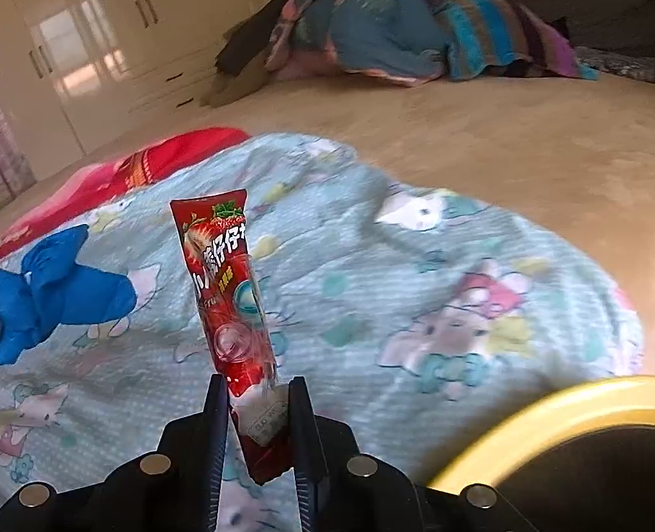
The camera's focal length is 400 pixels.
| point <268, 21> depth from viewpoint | 52.3 in |
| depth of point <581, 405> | 6.4 in |
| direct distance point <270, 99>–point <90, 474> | 49.0 in |
